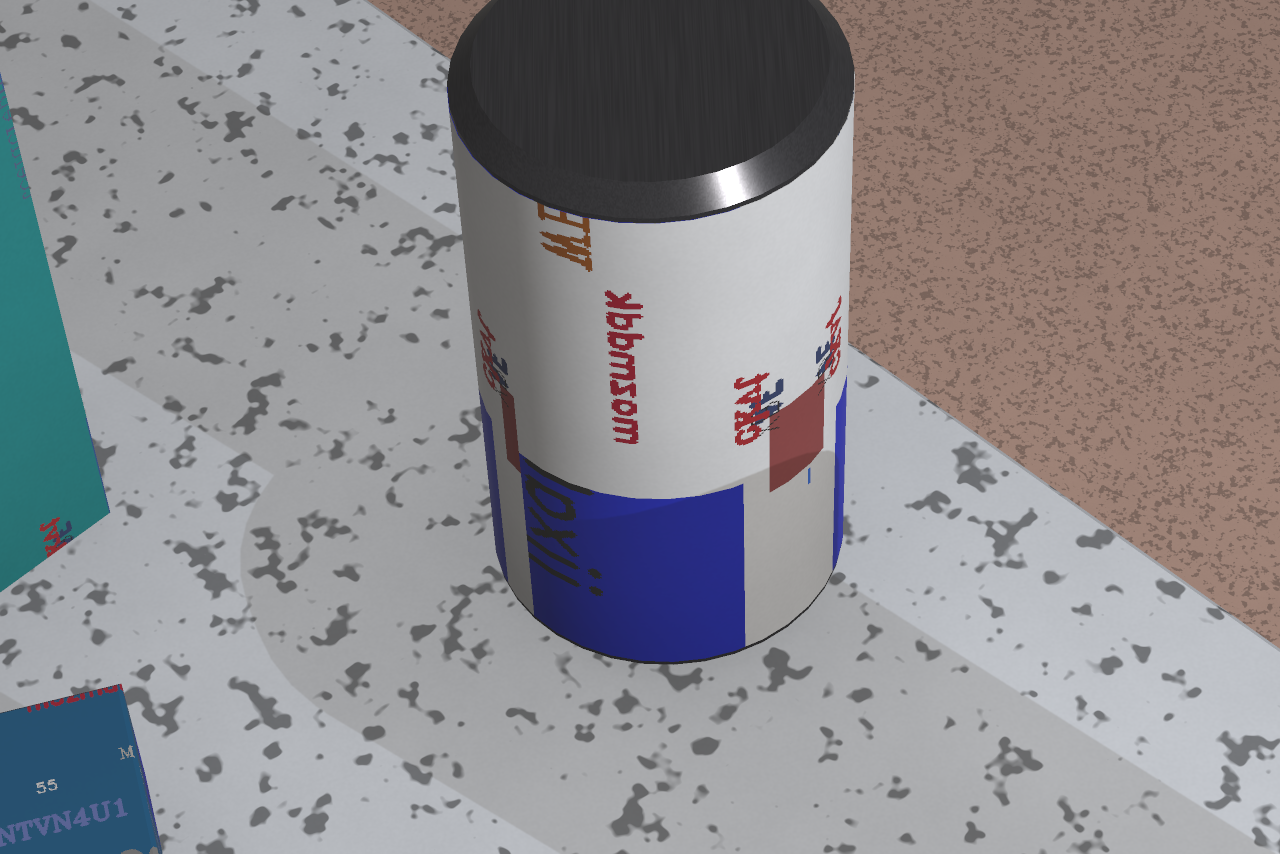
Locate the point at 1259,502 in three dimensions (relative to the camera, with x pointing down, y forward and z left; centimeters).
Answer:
(3.4, 137.3, -27.5)

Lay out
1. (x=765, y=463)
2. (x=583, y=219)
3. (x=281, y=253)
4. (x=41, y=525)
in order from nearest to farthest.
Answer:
(x=583, y=219), (x=765, y=463), (x=41, y=525), (x=281, y=253)

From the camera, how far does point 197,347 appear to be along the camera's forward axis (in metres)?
0.63

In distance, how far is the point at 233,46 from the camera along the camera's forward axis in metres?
0.69

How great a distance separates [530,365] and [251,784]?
0.323ft

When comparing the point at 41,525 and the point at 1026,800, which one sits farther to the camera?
the point at 41,525

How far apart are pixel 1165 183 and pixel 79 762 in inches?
41.79

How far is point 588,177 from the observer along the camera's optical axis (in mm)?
480

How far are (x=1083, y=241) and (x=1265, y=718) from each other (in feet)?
3.10

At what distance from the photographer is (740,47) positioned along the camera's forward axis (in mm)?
498

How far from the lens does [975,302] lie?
57.49 inches

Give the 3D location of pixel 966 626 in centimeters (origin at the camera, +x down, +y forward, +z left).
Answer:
(3.7, 57.3, -6.0)

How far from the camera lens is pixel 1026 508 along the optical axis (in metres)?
0.59

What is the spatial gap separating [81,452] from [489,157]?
0.13m

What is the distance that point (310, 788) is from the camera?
1.815 feet

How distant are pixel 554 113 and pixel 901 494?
0.14 meters

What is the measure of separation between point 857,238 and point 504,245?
1003 mm

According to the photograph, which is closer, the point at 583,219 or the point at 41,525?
the point at 583,219

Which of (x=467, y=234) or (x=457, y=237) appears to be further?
(x=457, y=237)

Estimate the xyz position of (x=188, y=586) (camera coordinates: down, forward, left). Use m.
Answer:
(0.030, 0.585, 0.085)

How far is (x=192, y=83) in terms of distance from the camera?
2.228 ft

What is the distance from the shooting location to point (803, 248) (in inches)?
19.62

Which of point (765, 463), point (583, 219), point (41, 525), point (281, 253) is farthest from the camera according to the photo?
point (281, 253)
